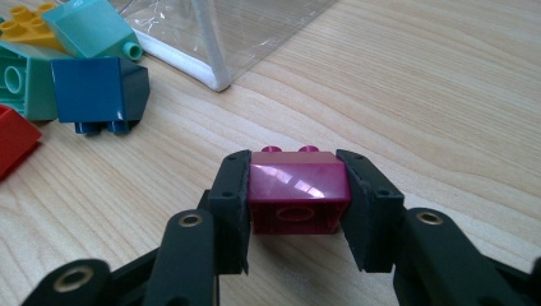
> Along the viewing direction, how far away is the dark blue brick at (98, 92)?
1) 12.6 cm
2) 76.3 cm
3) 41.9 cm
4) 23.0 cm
1) 12.6 cm
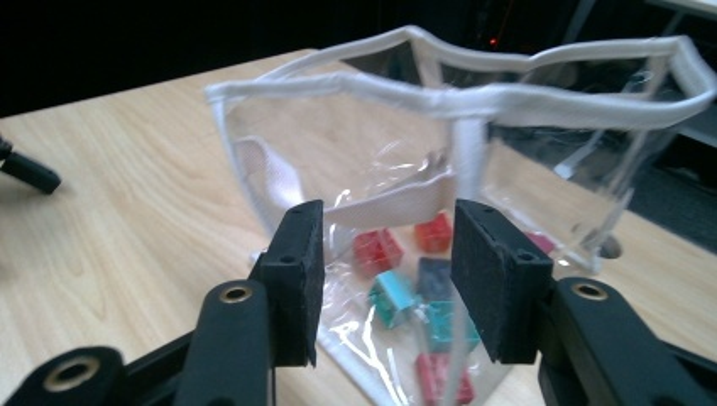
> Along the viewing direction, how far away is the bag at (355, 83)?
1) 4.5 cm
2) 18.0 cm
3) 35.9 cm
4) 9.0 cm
2) 18.0 cm
